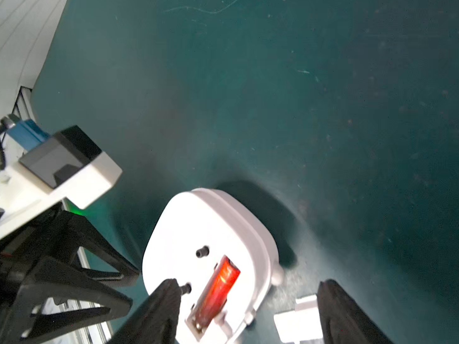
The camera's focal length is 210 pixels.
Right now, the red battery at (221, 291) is 45 millimetres from the gripper tips.
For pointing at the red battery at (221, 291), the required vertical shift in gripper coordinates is down.
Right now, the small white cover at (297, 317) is 80 millimetres from the gripper tips.
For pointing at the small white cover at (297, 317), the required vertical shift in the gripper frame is down.
